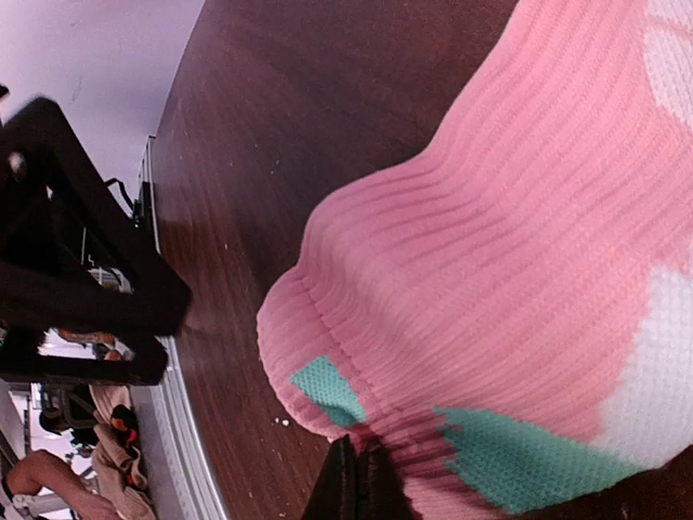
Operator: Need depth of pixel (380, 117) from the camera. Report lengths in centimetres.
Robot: Estimated at 10.8 centimetres.
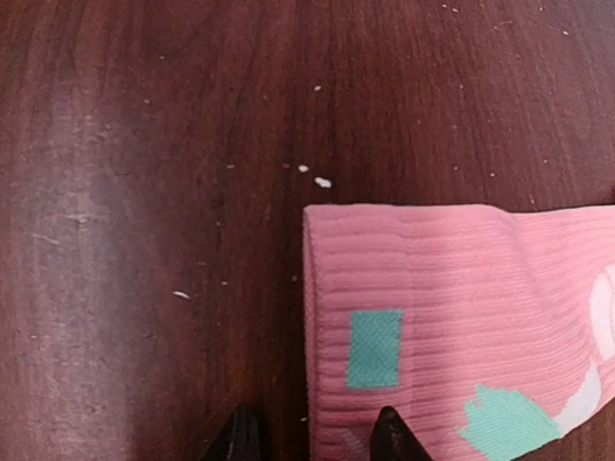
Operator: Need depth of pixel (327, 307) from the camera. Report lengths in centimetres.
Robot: Estimated at 9.7 centimetres.
